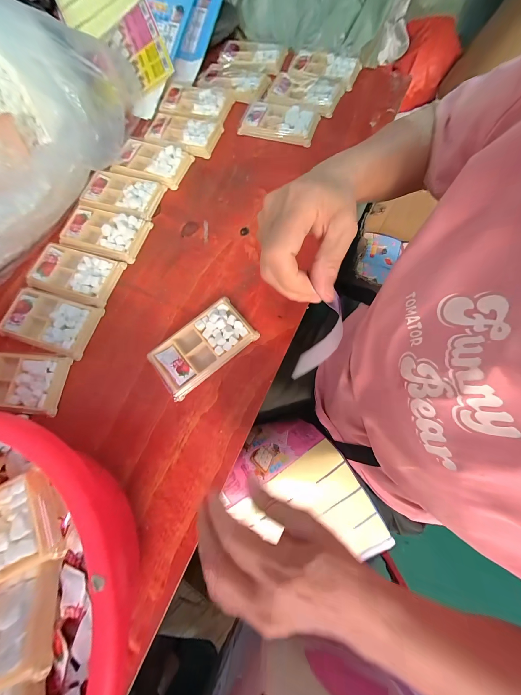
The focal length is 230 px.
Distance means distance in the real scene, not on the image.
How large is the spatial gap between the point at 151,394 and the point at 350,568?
0.274 m

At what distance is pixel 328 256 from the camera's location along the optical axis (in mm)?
167

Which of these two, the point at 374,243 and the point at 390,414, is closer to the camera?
the point at 390,414

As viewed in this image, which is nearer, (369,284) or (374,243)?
(369,284)

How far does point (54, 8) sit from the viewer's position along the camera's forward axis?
18.17 inches

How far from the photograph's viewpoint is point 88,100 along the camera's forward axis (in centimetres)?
36.3

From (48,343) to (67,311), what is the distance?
51mm

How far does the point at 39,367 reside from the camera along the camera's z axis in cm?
31.4

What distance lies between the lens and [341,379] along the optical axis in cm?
33.1

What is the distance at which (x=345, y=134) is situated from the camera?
1.411 ft

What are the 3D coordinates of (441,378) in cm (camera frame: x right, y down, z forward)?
(13.8, 2.4, 17.9)

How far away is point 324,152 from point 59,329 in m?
0.523

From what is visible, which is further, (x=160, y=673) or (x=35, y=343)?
(x=160, y=673)

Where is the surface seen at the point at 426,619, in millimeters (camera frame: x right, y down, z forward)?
(114, 186, 160)

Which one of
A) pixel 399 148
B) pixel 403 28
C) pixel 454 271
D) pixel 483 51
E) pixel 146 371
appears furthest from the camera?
pixel 403 28

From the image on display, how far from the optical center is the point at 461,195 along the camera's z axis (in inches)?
6.73

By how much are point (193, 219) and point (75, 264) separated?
0.196 metres

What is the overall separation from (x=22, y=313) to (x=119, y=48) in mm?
568

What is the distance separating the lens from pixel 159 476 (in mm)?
281

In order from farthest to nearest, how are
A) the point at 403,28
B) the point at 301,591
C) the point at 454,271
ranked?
the point at 403,28, the point at 454,271, the point at 301,591

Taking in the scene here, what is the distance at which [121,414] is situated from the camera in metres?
0.308

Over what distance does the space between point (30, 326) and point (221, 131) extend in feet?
1.525

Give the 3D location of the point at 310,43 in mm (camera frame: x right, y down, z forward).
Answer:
(110, -666, 512)
